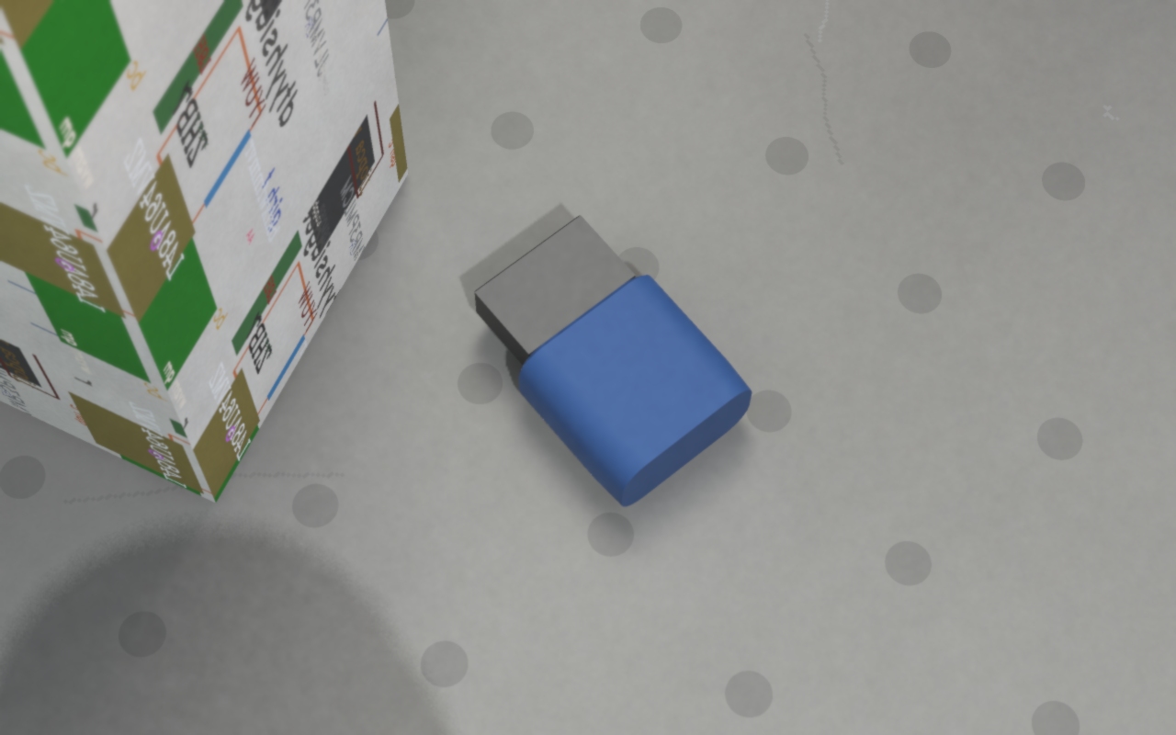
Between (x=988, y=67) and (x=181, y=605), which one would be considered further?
(x=988, y=67)

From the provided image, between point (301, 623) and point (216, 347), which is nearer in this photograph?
point (216, 347)

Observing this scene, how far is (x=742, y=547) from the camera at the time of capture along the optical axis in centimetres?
33.9

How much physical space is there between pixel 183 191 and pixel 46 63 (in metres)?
0.051

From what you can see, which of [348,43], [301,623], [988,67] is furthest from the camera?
[988,67]

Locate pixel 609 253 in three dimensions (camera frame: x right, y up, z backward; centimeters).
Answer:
(0.3, 1.8, -34.3)

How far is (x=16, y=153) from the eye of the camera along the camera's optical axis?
242 mm

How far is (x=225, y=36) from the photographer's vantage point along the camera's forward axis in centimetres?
26.4

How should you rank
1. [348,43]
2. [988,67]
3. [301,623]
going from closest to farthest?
[348,43] < [301,623] < [988,67]

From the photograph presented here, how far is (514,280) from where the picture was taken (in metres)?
0.341

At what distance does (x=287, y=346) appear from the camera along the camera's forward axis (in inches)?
13.38

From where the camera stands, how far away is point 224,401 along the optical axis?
0.322 meters

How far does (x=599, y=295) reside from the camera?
13.38 inches

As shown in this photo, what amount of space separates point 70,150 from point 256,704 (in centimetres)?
11.8

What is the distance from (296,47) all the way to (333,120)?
28mm

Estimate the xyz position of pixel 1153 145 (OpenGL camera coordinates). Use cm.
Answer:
(9.5, 3.7, -36.7)

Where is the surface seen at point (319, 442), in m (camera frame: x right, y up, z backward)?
(-0.042, -0.012, -0.344)

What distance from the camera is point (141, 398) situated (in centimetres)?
30.7

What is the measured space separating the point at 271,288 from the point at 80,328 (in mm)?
37

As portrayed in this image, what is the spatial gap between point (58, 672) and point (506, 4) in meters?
0.135

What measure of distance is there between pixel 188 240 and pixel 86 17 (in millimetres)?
58

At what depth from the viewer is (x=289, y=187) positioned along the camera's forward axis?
0.309 meters

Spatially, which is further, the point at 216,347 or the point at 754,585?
the point at 754,585
